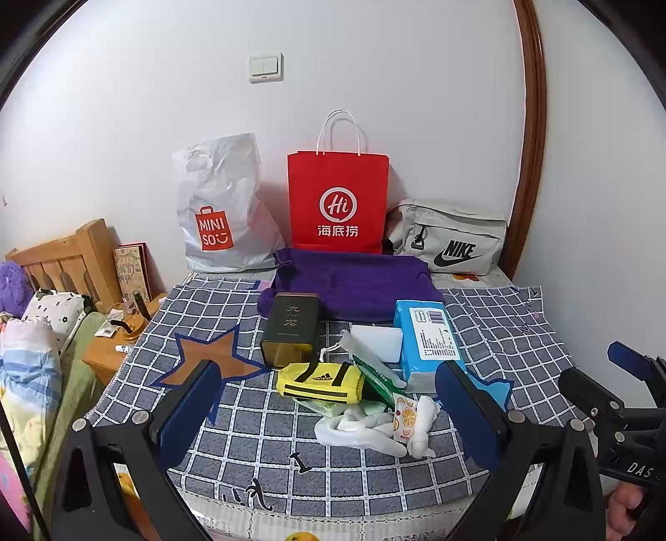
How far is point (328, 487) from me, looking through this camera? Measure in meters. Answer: ~0.229 meters
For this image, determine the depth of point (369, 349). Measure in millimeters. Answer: ~374 millimeters
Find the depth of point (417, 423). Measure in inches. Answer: ~11.0 inches
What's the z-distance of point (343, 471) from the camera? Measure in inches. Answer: ~9.8 inches
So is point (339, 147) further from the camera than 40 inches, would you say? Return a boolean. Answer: false
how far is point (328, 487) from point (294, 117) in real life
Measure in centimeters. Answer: ~74.5 centimeters
